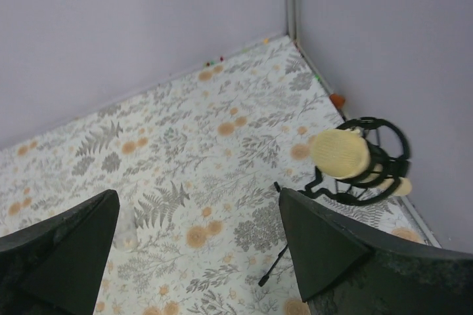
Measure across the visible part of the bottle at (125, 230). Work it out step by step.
True span ~ 9.9 cm
Edge pixels: (125, 207), (125, 251)
Apparent span = 251 - 207 = 44 px
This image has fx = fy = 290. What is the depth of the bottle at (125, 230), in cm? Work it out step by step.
Depth = focal length * true span / apparent span = 290 * 9.9 / 44 = 65.2 cm
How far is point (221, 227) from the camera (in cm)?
57.6
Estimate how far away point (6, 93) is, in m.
0.765
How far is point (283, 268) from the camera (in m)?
0.504
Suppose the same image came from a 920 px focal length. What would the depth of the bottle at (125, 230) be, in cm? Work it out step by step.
Depth = focal length * true span / apparent span = 920 * 9.9 / 44 = 207.0 cm
